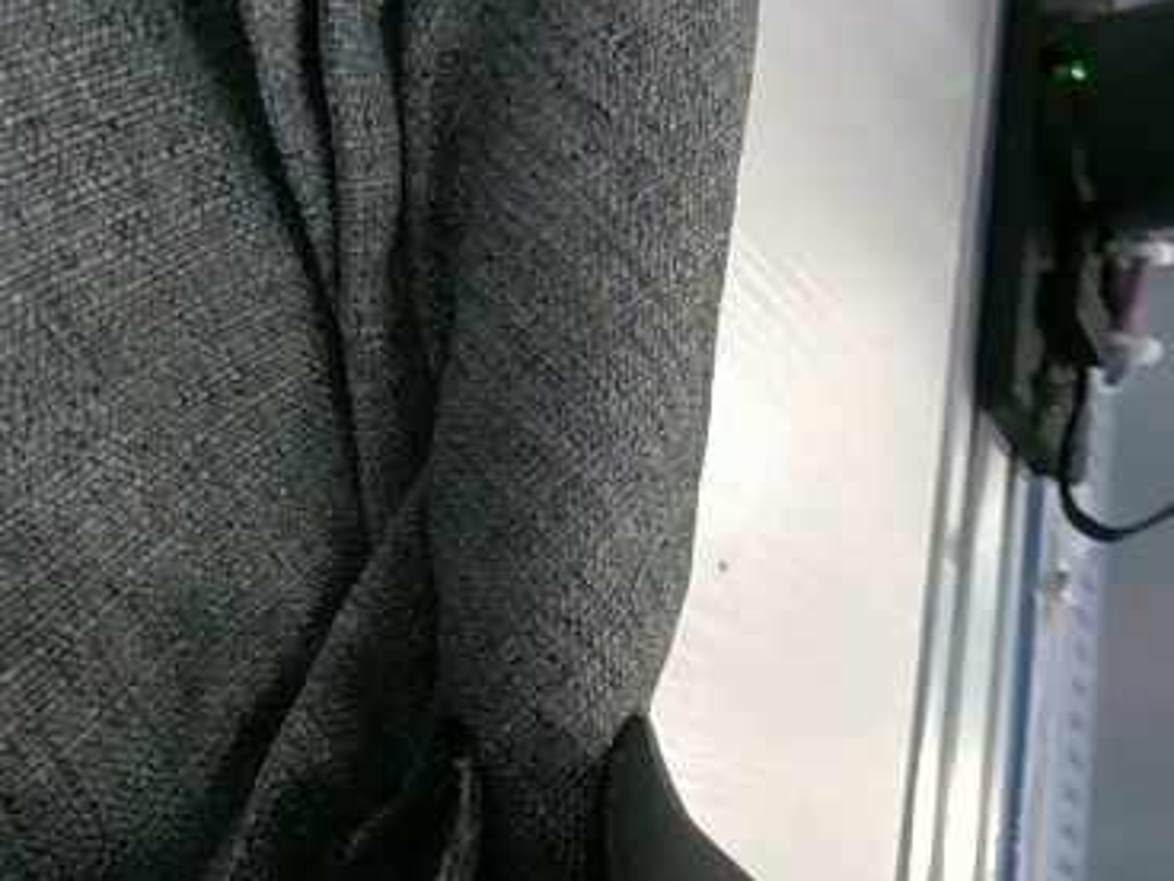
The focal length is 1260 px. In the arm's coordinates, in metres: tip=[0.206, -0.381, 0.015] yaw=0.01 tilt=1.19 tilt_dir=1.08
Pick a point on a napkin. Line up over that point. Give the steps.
Napkin: at (553, 777)
Where the gripper would land: (411, 741)
Error right in the picture: about -0.008 m (measured in the arm's xy plane; from this camera angle, the point appears right of the landing spot)
Error up in the picture: about -0.002 m
Picture right, in the arm's axes = (cos(yaw), sin(yaw)) = (cos(0.01), sin(0.01)) = (1.000, 0.010)
Picture up, in the arm's axes = (-sin(yaw), cos(yaw)) = (-0.010, 1.000)
Move = error right * picture right + error up * picture up = -0.008 * (1.000, 0.010) + (-0.002) * (-0.010, 1.000) = (-0.008, -0.002) m
Goal = tip + move = (0.206, -0.381) + (-0.008, -0.002) = (0.198, -0.383) m
Distance to move = sqrt((-0.008)^2 + (-0.002)^2) = 0.008 m
Already lined up (within 0.02 m)? 0.008 < 0.02, so yes
